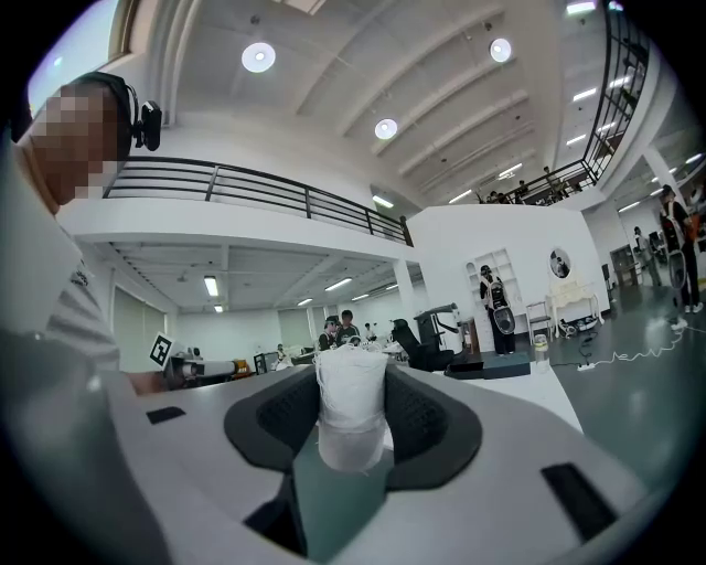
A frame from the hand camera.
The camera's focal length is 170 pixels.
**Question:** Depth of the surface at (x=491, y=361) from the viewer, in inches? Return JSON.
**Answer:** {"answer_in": 27.3}

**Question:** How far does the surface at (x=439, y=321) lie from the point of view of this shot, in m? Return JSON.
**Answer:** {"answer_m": 2.640}

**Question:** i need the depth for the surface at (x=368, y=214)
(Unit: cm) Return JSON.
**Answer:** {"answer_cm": 376.4}

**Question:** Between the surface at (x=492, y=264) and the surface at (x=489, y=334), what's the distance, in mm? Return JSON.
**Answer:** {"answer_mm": 1411}

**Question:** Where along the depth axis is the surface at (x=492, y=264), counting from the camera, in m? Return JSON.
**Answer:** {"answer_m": 2.803}

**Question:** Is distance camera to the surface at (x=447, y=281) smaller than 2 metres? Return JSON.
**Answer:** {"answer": false}

